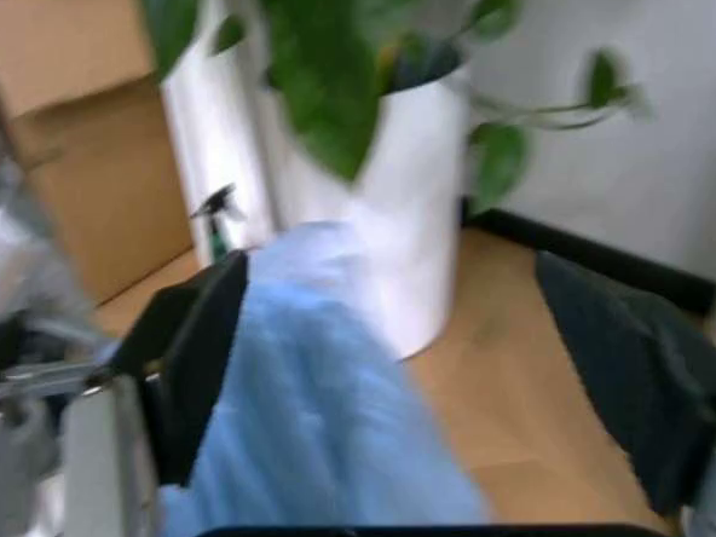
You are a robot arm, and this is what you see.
Along the viewing direction, how far away is the surface at column 704, row 36? Use cm.
Answer: About 68.0 cm
Of the surface at column 608, row 258 and the surface at column 512, row 400, which sits deeper in the scene?
Answer: The surface at column 608, row 258
What's the as-the-crow-flies distance from the surface at column 426, row 373 to the surface at column 507, row 248? Use cm.
Answer: About 40.0 cm
